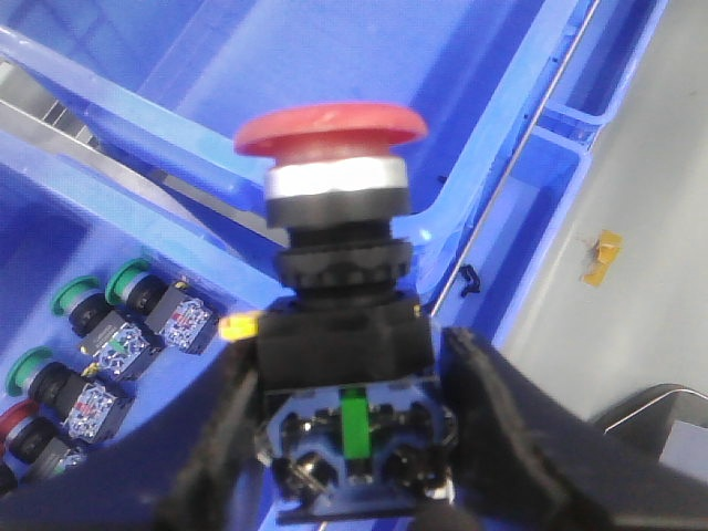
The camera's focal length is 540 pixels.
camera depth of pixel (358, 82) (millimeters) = 458
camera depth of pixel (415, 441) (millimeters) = 100
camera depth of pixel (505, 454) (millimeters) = 79
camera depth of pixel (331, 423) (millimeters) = 98
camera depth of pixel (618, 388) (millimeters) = 1064
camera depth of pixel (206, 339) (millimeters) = 384
